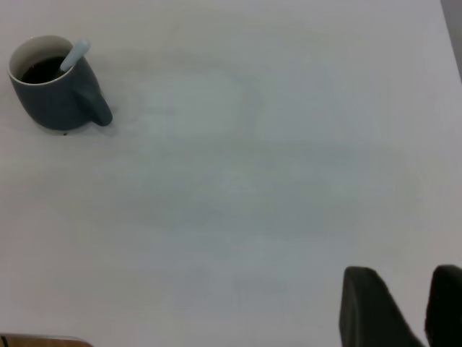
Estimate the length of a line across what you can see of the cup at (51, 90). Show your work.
Physical size ≈ 9.1 cm
Edge pixels: (22, 105), (92, 70)
Size in the image = sqrt((92 - 22)^2 + (105 - 70)^2) = 78 px
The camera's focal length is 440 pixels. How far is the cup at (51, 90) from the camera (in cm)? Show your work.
Distance from the camera = focal length * physical size / size in the image = 440 * 9.1 / 78 = 51.3 cm
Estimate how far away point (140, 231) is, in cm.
50.0
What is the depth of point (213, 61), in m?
0.629
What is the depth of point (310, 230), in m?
0.507
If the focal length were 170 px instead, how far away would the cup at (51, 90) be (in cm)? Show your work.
Distance from the camera = focal length * physical size / size in the image = 170 * 9.1 / 78 = 19.8 cm
